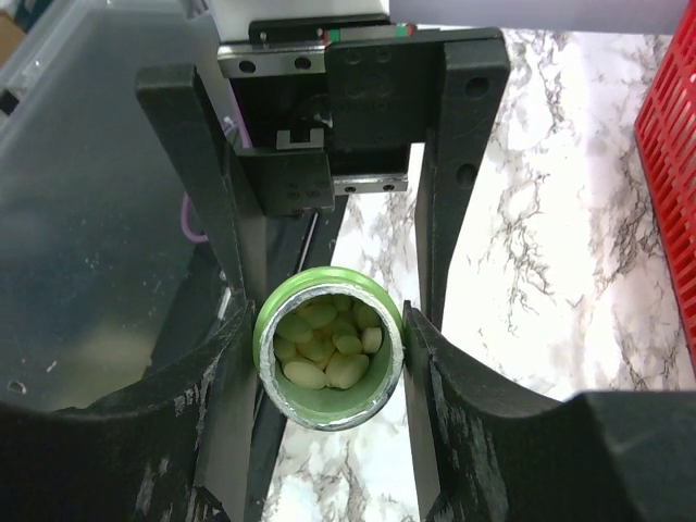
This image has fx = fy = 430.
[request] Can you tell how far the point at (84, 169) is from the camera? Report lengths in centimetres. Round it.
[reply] 57cm
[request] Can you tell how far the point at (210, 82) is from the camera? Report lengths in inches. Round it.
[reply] 24in
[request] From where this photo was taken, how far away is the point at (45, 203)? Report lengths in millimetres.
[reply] 551mm
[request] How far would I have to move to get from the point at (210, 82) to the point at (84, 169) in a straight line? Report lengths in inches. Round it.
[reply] 8in
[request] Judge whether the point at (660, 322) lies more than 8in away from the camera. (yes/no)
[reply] yes
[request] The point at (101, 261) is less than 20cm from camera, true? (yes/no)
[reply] no
